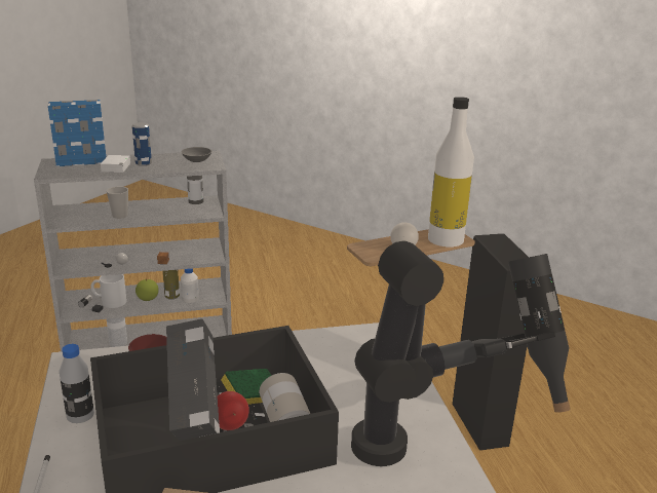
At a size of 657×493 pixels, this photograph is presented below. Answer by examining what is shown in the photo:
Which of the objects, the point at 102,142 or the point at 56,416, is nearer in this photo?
the point at 56,416

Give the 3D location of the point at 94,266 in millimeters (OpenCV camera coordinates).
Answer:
(-790, 68, 2402)

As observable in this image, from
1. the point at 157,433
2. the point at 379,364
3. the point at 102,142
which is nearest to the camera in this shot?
the point at 379,364

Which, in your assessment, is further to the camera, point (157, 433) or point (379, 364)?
point (157, 433)

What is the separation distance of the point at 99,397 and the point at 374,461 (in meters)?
0.51

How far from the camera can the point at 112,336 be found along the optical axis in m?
2.53

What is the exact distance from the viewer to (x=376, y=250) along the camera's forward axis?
1.45m

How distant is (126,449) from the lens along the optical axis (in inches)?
51.68

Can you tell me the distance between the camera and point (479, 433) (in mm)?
2374

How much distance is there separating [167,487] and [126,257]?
1347 mm

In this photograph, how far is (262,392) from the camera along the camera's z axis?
1350 millimetres

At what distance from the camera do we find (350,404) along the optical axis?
1.46 meters

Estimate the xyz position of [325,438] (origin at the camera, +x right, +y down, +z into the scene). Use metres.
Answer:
(-0.005, 0.340, 1.260)

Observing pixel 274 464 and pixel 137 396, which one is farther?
pixel 137 396

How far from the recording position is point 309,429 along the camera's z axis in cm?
123.9

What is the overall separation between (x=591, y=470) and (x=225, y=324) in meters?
1.37

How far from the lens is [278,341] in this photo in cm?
149.4

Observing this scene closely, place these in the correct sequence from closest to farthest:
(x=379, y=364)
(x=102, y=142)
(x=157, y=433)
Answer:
(x=379, y=364)
(x=157, y=433)
(x=102, y=142)

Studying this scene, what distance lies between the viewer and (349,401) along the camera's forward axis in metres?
1.47

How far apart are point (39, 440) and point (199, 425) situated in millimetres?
377

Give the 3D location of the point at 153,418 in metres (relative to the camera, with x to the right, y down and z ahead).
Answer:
(-0.343, 0.337, 1.393)

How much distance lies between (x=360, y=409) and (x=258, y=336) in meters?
0.26

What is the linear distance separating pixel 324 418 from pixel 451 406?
57.65 inches
